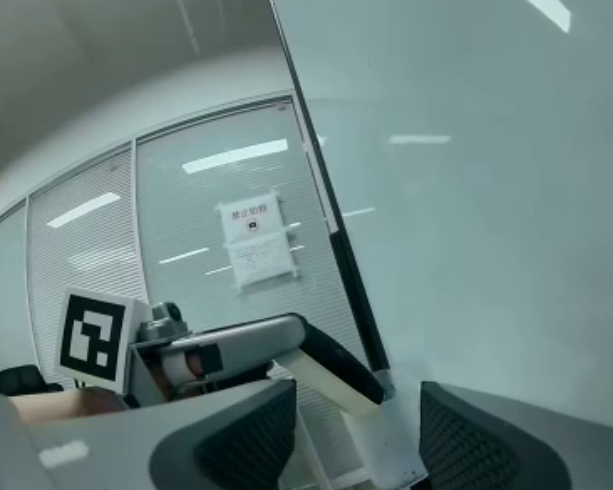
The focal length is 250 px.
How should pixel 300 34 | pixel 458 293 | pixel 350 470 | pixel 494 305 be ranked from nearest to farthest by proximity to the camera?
pixel 494 305
pixel 458 293
pixel 300 34
pixel 350 470

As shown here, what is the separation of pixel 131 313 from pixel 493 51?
240 mm

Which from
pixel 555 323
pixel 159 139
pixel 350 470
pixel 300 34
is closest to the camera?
pixel 555 323

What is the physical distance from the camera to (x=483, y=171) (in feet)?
0.281

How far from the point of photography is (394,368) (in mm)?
234

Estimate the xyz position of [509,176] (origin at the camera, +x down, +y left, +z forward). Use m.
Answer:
(-0.027, -0.073, 0.073)

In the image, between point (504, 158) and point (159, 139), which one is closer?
point (504, 158)

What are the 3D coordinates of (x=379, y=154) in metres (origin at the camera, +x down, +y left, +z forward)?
(-0.065, -0.050, 0.170)

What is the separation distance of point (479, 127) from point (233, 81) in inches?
74.64

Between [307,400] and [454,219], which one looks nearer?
[454,219]

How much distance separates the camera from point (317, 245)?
133.3 centimetres

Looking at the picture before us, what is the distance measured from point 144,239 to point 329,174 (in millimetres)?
1419

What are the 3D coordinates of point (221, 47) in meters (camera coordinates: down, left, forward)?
(-1.444, 0.672, 1.638)

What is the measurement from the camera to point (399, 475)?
15.7 cm

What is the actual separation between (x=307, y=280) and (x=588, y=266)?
1262 millimetres

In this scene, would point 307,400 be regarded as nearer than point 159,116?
Yes

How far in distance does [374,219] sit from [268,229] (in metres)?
1.169

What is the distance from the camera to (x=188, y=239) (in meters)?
1.355

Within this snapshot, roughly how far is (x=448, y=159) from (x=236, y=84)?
1.849 meters

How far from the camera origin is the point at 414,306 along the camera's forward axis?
0.172 metres

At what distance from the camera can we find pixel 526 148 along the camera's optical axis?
63mm

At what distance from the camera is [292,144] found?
1462 mm

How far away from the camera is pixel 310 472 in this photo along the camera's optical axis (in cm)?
103.3
